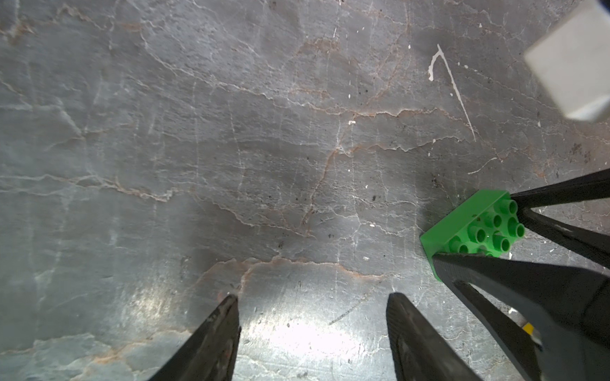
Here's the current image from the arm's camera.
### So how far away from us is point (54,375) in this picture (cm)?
10.2

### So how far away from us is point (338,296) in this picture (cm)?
13.6

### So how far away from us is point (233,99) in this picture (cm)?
11.7

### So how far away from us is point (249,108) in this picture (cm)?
11.9

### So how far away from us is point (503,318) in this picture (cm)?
11.5

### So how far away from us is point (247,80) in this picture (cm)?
11.9

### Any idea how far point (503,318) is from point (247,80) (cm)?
17.0

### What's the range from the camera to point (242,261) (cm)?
12.1

